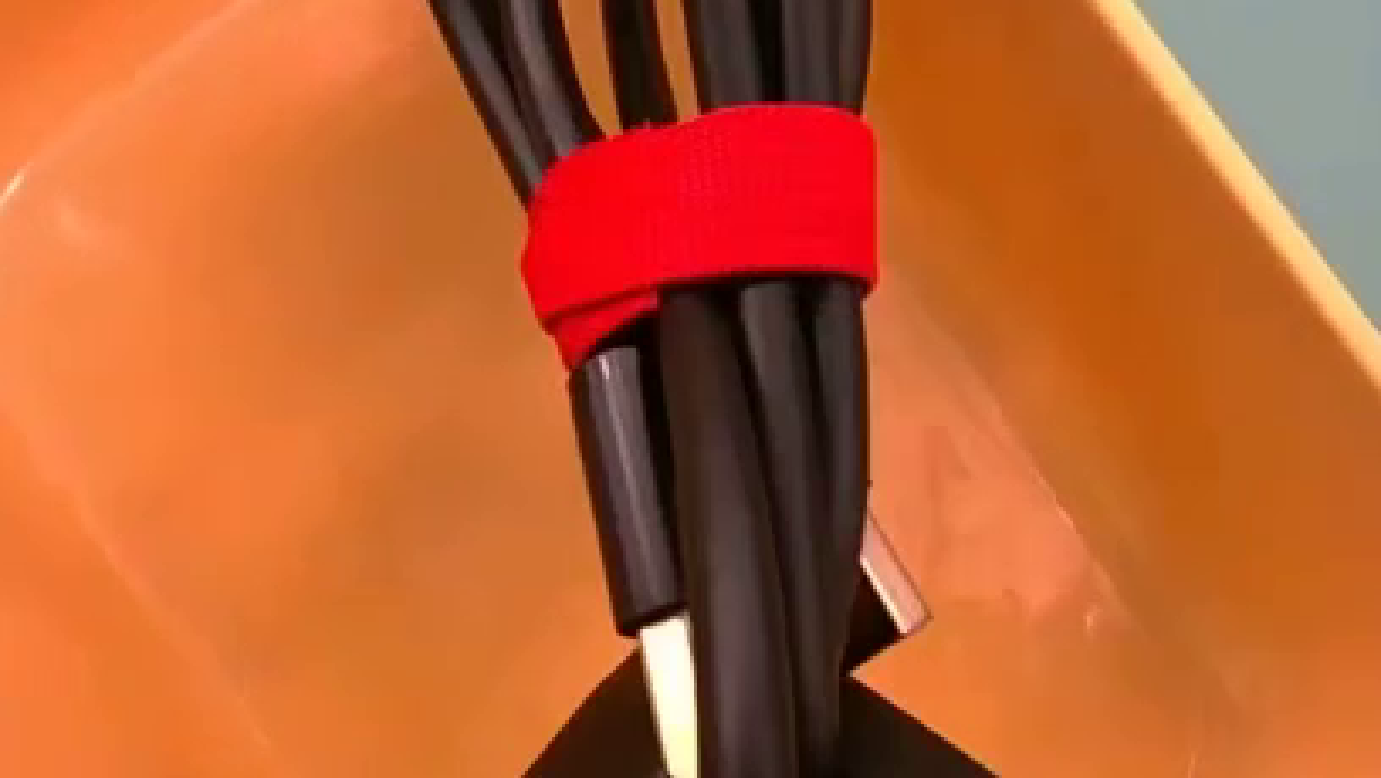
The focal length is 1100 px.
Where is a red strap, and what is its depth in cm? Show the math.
Location: (698, 208)
Edge pixels: (521, 268), (875, 175)
Apparent size = √((875 - 521)² + (268 - 175)²) = 366 px
Physical size ≈ 2.8 cm
Distance from the camera = focal length · physical size / apparent size = 1100 · 2.8 / 366 = 8.4 cm
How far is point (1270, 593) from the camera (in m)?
0.14
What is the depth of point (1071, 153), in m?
0.12
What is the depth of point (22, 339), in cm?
14.8
